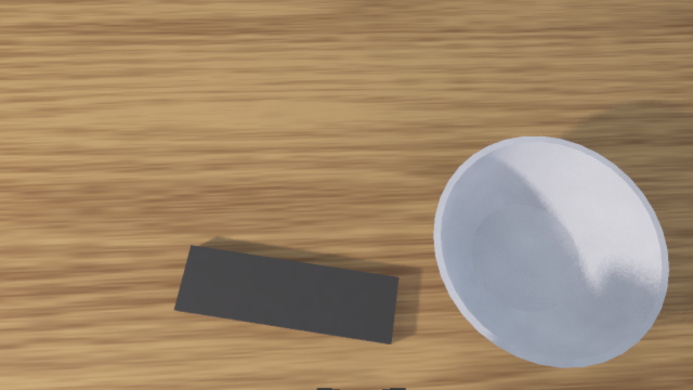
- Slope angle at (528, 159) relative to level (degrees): 62°
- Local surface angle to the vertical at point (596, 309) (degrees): 43°
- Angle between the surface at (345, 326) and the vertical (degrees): 90°
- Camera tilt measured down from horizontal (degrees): 71°
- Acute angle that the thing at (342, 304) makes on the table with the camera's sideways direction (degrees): 9°
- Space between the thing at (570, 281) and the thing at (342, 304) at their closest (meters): 0.02 metres
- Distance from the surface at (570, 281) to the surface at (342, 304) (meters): 0.11 metres
